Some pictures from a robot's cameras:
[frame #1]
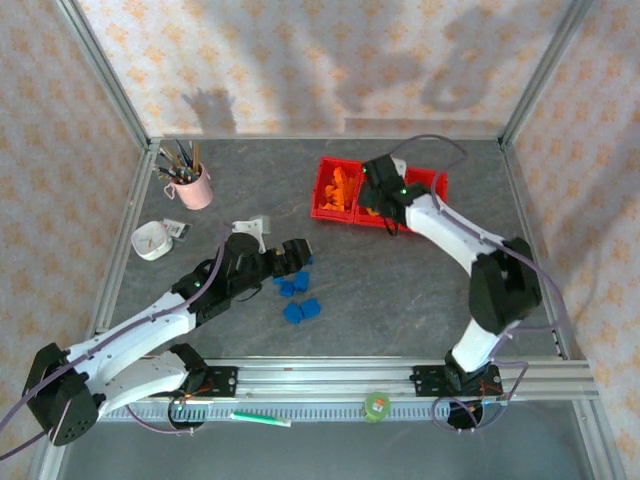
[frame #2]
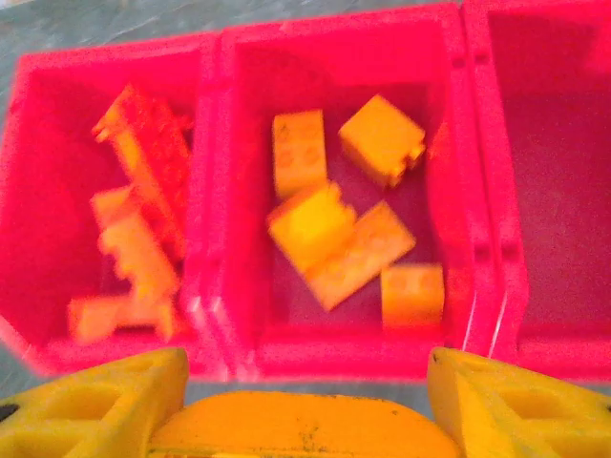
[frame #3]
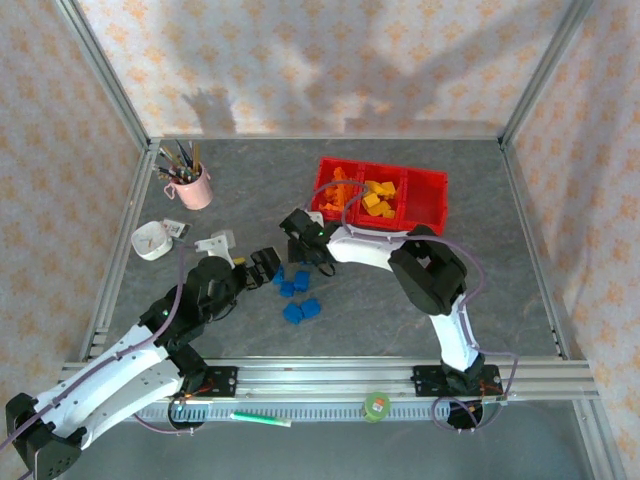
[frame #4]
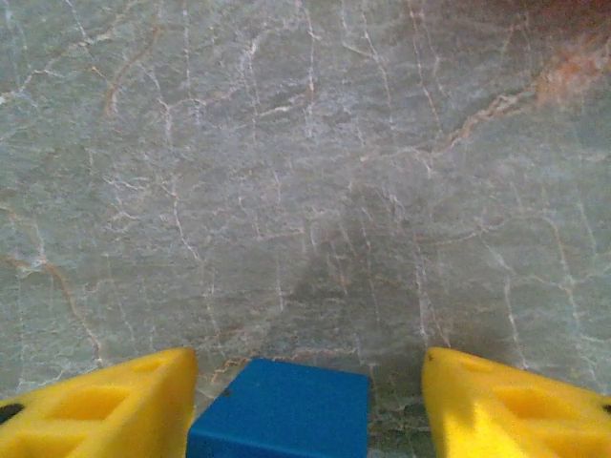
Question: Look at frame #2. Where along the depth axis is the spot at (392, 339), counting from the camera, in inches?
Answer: 7.0 inches

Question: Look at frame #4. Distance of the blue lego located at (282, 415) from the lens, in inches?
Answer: 2.9 inches

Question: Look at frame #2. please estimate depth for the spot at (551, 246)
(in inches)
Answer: 8.5 inches

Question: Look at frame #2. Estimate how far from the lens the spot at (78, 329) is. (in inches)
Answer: 7.9 inches

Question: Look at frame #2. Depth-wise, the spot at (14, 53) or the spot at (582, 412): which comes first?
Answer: the spot at (582, 412)

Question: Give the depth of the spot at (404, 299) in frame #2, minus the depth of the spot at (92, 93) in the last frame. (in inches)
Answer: 3.2 inches

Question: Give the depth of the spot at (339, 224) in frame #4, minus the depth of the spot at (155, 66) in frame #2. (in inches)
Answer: -4.2 inches

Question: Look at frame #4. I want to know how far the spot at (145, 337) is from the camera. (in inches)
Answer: 4.3 inches

